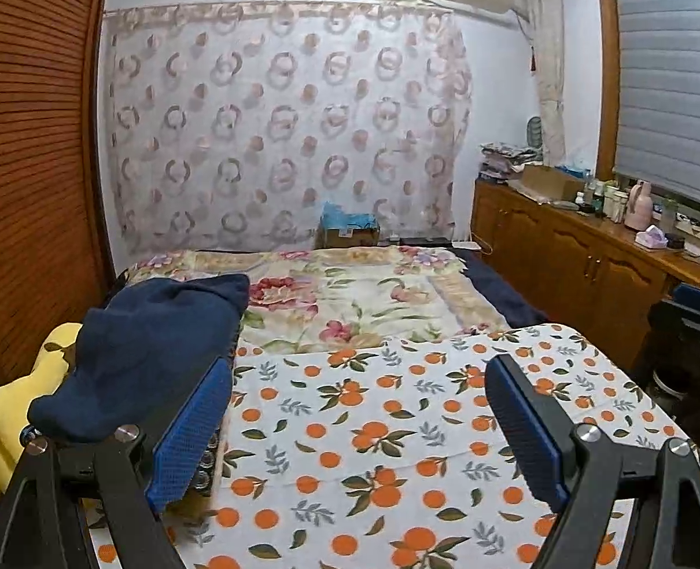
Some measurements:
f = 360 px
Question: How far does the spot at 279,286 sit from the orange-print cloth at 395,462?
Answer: 95 cm

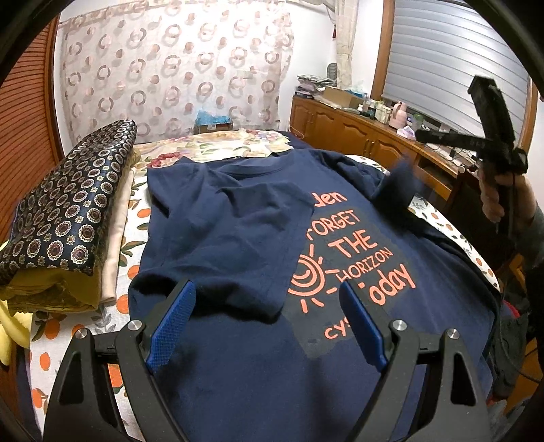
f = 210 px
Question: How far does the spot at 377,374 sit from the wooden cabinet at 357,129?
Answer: 162 cm

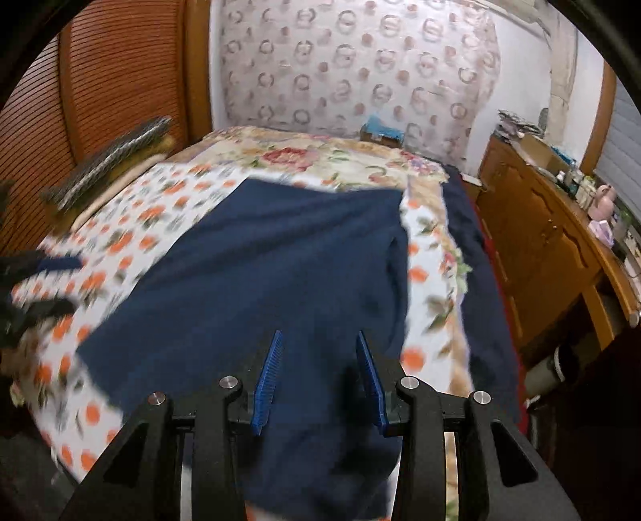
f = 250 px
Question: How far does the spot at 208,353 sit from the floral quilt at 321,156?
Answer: 107 cm

